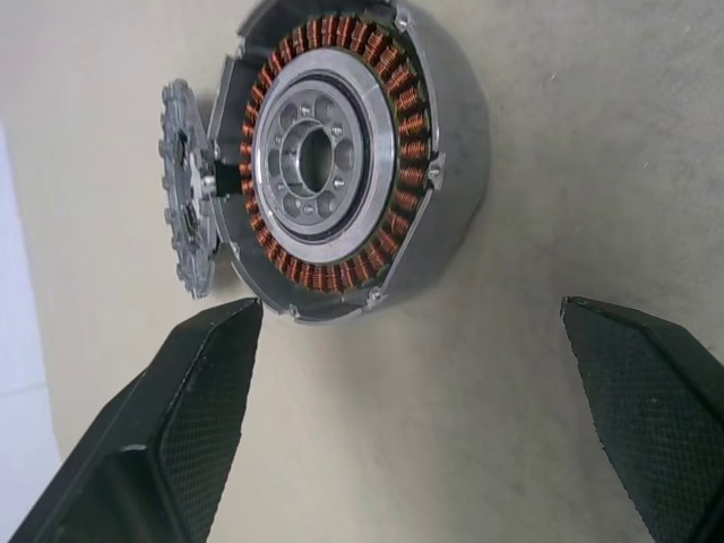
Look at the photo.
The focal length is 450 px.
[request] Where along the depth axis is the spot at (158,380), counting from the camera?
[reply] 6.4 centimetres
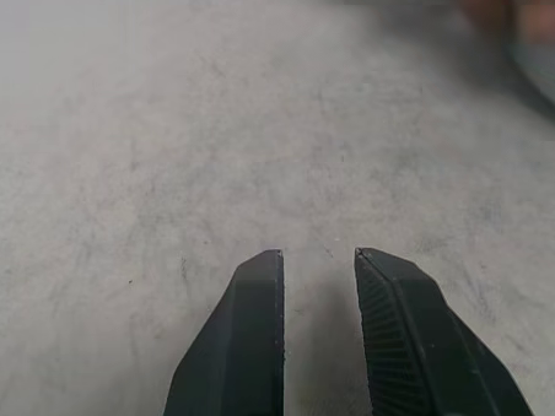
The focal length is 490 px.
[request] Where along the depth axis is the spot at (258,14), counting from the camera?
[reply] 18.7 centimetres
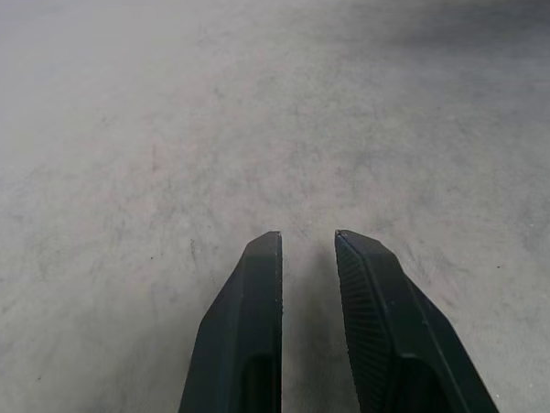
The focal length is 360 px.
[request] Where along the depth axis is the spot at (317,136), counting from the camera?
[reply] 13.5 centimetres
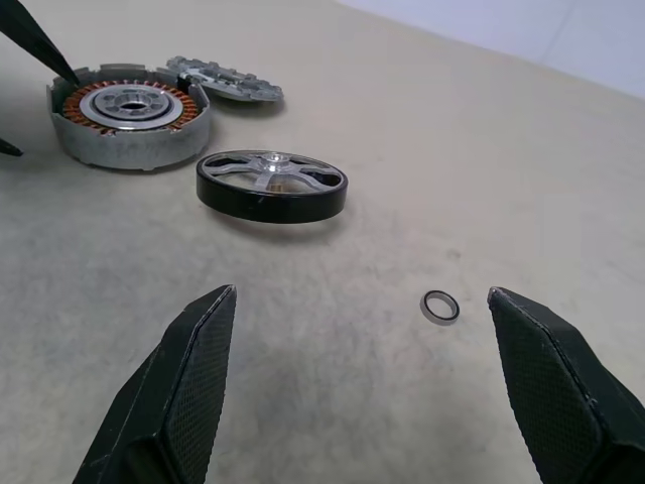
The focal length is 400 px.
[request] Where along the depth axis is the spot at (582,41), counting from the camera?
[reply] 58.6 centimetres
